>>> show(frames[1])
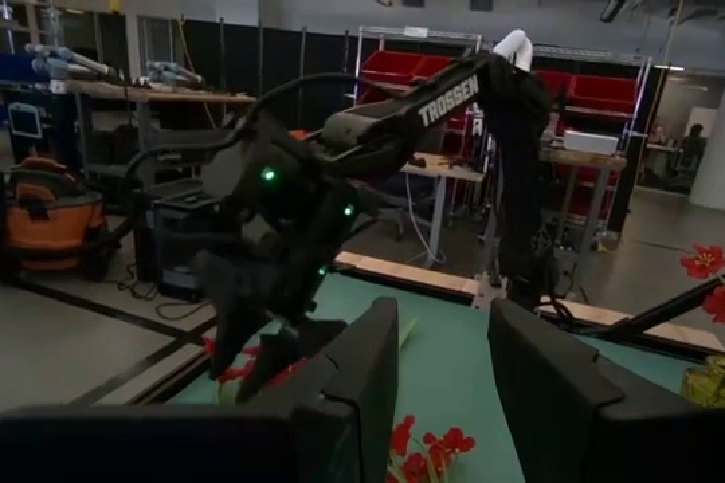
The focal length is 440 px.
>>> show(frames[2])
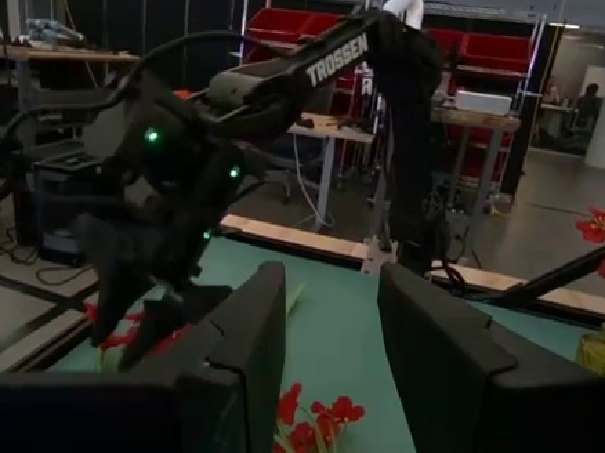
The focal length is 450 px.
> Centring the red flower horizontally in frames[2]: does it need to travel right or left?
Left
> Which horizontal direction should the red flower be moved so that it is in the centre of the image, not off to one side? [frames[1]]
Left
